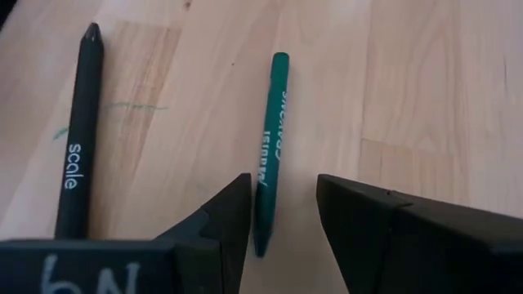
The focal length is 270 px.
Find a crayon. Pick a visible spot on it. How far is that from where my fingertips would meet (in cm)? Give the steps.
Where the fingertips would meet: at (285, 192), depth ≈ 10.9 cm
Crayon: at (270, 143), depth ≈ 11.2 cm
Forward = object depth - fingertip depth = 11.2 - 10.9 = 0.3 cm
Right of the fingertips ≈ -0.6 cm
Down from the fingertips ≈ -2.0 cm
Straight-line distance = √(forward² + right² + down²) = √(0.3² + (-0.6)² + (-2.0)²) = 2.1 cm
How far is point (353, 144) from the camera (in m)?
0.119
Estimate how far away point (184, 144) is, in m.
0.119
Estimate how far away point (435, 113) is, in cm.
12.4
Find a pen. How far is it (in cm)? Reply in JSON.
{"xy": [79, 130], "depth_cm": 11.3}
